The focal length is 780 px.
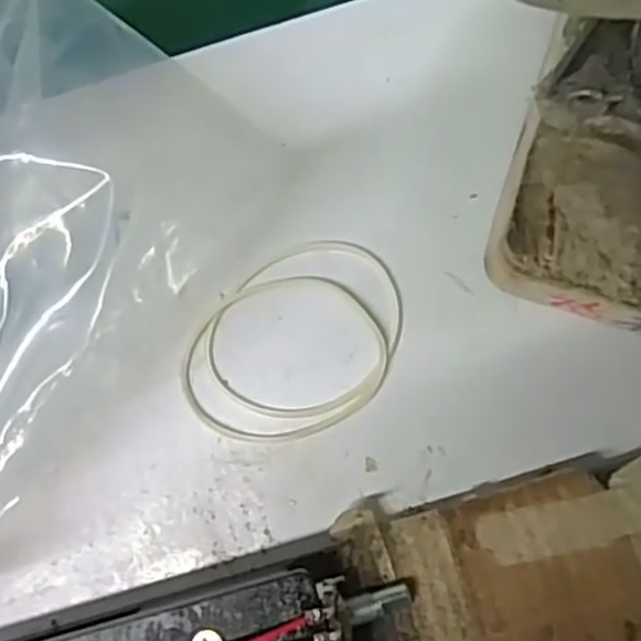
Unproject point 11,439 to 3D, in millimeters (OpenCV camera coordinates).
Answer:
(-61, 24, 150)

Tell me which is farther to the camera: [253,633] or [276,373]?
[276,373]

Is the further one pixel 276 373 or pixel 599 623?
pixel 276 373

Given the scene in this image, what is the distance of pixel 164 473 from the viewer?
0.194 m

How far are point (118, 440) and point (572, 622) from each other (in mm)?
116

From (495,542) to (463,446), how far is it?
0.025 metres

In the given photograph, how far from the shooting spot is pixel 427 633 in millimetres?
175

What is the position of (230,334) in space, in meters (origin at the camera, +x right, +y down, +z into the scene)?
(-0.024, 0.004, 0.198)

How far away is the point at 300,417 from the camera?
0.195 m

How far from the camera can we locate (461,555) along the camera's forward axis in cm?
17.7

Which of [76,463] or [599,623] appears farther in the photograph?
[76,463]

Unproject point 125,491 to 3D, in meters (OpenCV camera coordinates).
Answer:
(-0.050, 0.044, 0.195)

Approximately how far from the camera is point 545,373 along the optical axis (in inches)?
7.64

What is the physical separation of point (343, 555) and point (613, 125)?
0.378ft

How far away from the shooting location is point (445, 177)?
199 mm

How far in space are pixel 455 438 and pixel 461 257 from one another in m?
0.045

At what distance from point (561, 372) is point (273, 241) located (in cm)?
8.0

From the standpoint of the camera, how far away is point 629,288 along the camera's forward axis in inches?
6.75

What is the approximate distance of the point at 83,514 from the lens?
0.640 ft

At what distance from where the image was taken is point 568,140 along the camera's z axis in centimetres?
17.5

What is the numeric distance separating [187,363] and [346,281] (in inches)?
1.80
